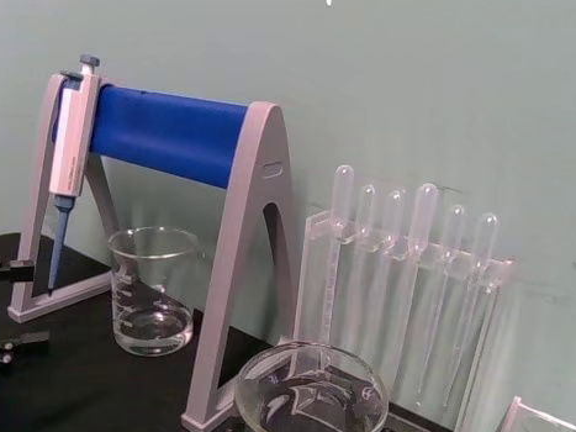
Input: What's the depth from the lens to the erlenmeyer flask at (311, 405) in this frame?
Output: Roughly 15.8 centimetres.
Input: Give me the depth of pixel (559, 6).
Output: Approximately 32.7 centimetres.
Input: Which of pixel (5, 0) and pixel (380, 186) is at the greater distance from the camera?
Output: It's pixel (5, 0).
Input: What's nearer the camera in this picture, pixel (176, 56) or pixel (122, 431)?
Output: Pixel (122, 431), by the look of it.
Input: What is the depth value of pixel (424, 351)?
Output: The depth is 43.0 centimetres.
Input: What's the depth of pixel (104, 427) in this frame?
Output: 39.5 centimetres from the camera.
